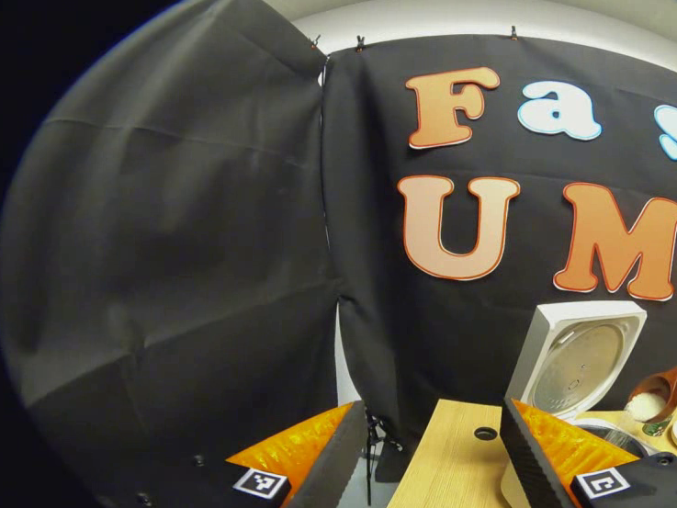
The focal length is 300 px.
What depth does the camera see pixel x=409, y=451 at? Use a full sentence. Measured from the camera, pixel x=409, y=451 is 92 cm away.
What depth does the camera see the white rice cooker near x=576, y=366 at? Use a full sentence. Measured from the camera, the white rice cooker near x=576, y=366 is 28 cm away.
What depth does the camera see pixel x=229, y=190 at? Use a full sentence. Measured from the camera, pixel x=229, y=190 is 60 cm away.
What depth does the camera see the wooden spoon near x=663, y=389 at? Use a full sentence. Measured from the camera, the wooden spoon near x=663, y=389 is 15 cm away.
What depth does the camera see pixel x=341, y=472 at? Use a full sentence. Measured from the camera, pixel x=341, y=472 is 9 cm away.
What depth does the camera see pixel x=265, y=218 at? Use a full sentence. Measured from the camera, pixel x=265, y=218 is 69 cm away.
